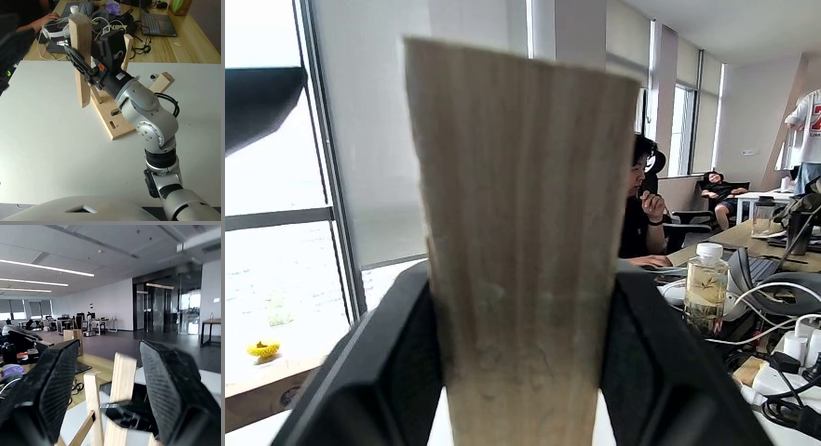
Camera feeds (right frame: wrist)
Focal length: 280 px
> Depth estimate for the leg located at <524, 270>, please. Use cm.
about 6.5 cm
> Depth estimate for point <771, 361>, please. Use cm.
about 46.8 cm
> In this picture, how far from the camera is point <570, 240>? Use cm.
about 6.4 cm
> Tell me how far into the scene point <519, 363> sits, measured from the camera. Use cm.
about 7.4 cm
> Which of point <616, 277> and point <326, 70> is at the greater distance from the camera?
point <326, 70>
